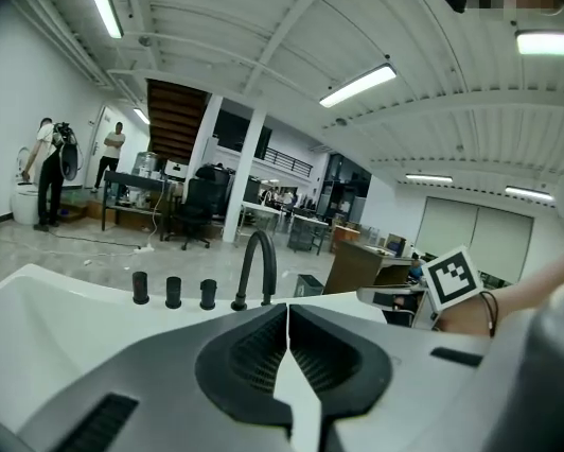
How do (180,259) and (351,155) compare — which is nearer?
(180,259)

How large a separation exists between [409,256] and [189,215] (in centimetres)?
305.3

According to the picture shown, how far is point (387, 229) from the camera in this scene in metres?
4.655

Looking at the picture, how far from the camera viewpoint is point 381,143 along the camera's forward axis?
3117 mm

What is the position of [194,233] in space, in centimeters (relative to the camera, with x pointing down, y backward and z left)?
(13.8, -258.7, 151.3)

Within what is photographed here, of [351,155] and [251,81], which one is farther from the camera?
[351,155]

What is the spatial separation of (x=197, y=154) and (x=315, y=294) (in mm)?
3080

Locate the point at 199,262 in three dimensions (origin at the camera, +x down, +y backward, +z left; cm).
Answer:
(47.2, -192.2, 106.0)

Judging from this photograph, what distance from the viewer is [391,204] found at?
4596 mm

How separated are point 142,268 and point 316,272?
2.485 m

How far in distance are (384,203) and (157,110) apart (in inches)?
271.22

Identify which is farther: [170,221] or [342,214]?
[342,214]

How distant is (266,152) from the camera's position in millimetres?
5165

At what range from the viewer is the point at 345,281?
1.425 meters

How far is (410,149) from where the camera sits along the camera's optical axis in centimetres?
278.5

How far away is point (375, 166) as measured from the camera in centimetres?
396.2

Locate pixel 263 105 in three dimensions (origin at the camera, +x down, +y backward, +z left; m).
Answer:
(-2.355, -2.700, 0.372)

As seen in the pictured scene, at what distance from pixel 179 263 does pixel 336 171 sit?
16.118ft

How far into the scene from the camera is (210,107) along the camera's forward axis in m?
2.573

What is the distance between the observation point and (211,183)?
2.561 metres

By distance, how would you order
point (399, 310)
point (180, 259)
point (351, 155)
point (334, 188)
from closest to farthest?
1. point (399, 310)
2. point (180, 259)
3. point (351, 155)
4. point (334, 188)

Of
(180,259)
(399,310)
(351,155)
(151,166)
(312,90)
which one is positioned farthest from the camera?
(351,155)

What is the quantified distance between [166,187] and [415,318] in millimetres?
2711
